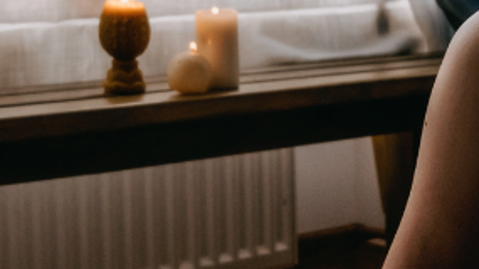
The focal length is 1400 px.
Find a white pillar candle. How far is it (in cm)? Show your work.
Pixel: (219, 44)
Edge pixels: (212, 9), (227, 88)
Size in the image = √((227 - 212)² + (88 - 9)²) = 80 px
Physical size ≈ 10.4 cm
Depth = focal length × physical size / size in the image = 1400 × 10.4 / 80 = 182.0 cm
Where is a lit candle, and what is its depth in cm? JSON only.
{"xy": [123, 42], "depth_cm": 176.2}
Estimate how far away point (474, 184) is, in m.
0.989
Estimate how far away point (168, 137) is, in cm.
171.9
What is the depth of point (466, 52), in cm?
98.7
